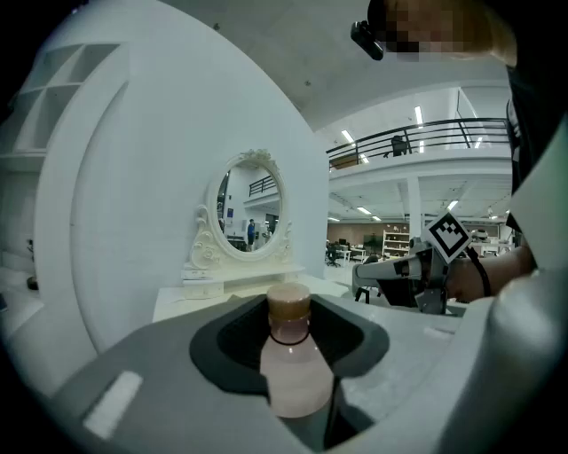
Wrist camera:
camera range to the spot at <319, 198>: 132cm.
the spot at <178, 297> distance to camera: 44cm.
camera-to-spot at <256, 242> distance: 85cm.
